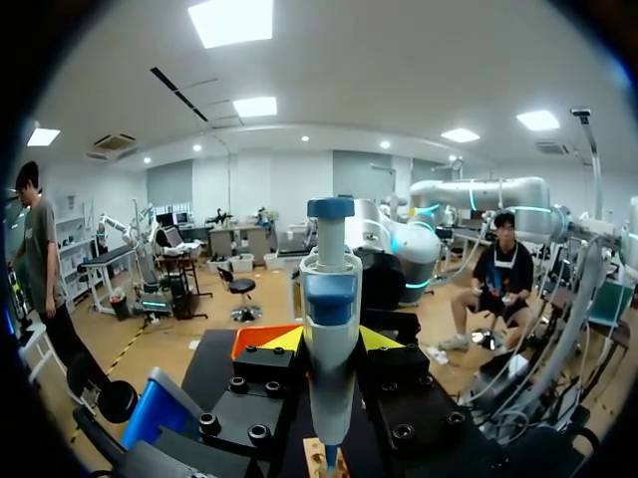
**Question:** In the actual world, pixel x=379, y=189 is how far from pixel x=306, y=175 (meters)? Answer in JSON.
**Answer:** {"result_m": 2.04}

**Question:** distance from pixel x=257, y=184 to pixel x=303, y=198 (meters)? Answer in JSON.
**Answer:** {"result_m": 1.18}

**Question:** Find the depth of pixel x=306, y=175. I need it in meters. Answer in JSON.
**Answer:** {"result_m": 4.99}

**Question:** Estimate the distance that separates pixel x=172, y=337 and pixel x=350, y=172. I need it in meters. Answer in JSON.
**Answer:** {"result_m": 5.18}

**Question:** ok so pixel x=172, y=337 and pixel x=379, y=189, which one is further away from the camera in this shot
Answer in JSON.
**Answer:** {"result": "pixel x=379, y=189"}

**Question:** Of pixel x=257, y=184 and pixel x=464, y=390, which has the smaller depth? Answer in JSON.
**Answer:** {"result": "pixel x=464, y=390"}

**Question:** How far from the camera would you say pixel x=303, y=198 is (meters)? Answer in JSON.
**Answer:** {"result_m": 5.09}

